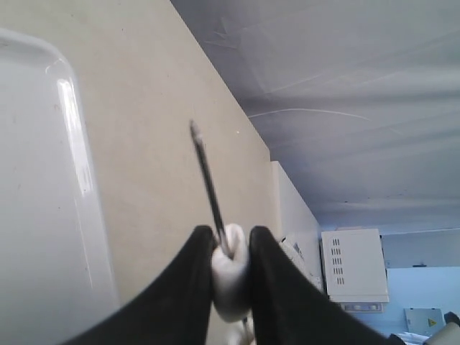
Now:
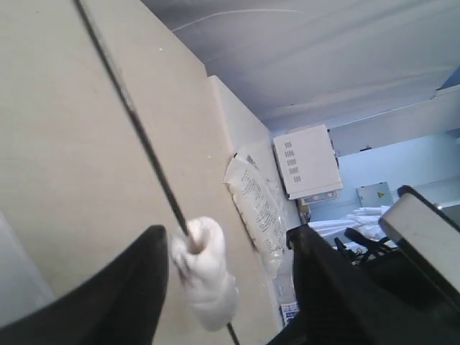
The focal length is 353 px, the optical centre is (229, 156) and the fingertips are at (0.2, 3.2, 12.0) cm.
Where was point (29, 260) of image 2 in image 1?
[114, 287]
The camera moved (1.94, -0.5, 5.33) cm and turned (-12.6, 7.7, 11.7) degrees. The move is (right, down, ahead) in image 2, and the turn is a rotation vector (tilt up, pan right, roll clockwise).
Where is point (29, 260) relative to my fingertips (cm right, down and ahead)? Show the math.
Same point in image 1: (114, 287)
Lens distortion: small
Without the rotation = (114, 287) rotated by (12.6, -7.7, -11.7) degrees = (90, 233)
Disparity in x = 90 - 29 = 61 px
Pixels from centre = 90 - 229 = -139 px
Depth = (focal length * move right - pixels from centre * move ahead) / disparity = (353 * 1.94 - (-139) * 5.33) / 61 = (684.82 - (-740.87)) / 61 = 1425.69 / 61 = 23.4 cm
Right of the camera ≈ -13.1 cm
Down from the camera ≈ 6.8 cm
From the fingertips = (right, down, depth) - fingertips = (-13.1, 6.8, 23.4) - (0.2, 3.2, 12.0) = (-13.3, 3.6, 11.4) cm
Is that point where the fingertips would close? no
